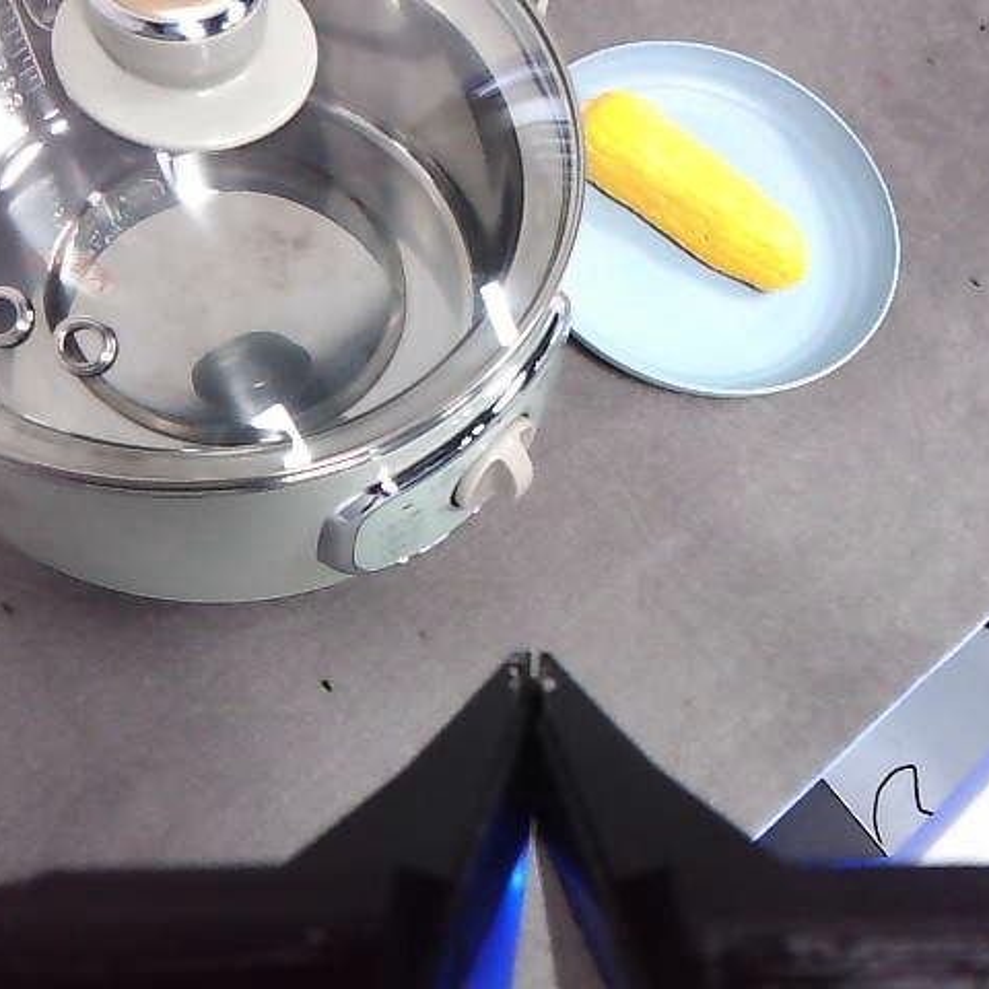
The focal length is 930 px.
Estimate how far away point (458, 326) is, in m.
0.375
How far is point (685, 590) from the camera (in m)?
0.407
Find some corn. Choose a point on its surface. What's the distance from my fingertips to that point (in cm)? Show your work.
Where the fingertips would meet: at (530, 684), depth ≈ 13.3 cm
Corn: at (645, 159), depth ≈ 44.1 cm
Forward = object depth − fingertip depth = 44.1 − 13.3 = 30.8 cm
Right of the fingertips ≈ 5.4 cm
Down from the fingertips ≈ -18.5 cm
Total distance = √(forward² + right² + down²) = √(30.8² + 5.4² + (-18.5)²) = 36.3 cm
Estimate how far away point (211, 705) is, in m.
0.363
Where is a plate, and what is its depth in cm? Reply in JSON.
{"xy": [676, 324], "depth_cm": 44.2}
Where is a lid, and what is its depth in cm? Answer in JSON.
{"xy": [106, 308], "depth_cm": 36.1}
